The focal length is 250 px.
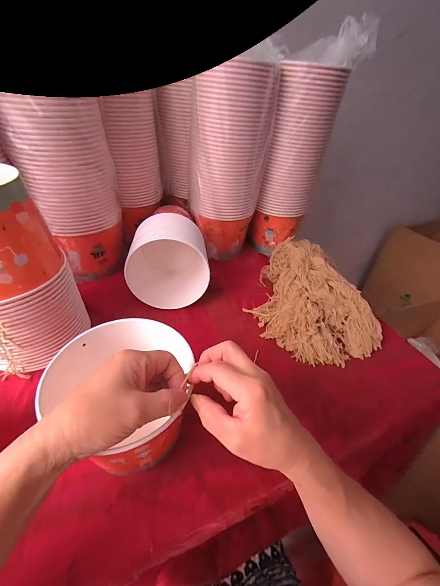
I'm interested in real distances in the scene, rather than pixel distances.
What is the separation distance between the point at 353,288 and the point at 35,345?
60.4cm

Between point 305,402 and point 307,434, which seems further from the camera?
point 305,402

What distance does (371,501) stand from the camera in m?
0.271

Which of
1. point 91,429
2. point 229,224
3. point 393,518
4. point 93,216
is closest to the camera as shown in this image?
point 91,429

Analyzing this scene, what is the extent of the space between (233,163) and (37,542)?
0.654m

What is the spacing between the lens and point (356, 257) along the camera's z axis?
5.549ft

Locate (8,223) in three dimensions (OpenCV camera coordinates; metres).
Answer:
(-0.258, -0.085, 0.305)

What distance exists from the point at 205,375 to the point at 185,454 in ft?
0.529

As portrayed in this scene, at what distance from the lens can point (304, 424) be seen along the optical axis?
401mm

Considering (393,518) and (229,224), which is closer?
(393,518)

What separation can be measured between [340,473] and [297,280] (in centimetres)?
37.1

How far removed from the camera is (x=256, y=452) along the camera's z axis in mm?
218

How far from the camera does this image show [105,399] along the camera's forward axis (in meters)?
0.195

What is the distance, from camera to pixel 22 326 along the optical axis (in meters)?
0.362

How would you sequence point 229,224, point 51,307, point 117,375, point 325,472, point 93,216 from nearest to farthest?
1. point 117,375
2. point 325,472
3. point 51,307
4. point 93,216
5. point 229,224

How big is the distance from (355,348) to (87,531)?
1.613 ft

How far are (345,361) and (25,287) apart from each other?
53.8cm

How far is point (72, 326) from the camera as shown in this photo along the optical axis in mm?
450

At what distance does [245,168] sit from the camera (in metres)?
0.561

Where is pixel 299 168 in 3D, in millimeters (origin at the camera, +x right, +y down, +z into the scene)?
(187, -296, 592)

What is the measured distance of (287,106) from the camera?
530mm

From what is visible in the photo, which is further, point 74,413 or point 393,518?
point 393,518

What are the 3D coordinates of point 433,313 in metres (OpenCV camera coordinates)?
(0.898, 0.088, 1.052)
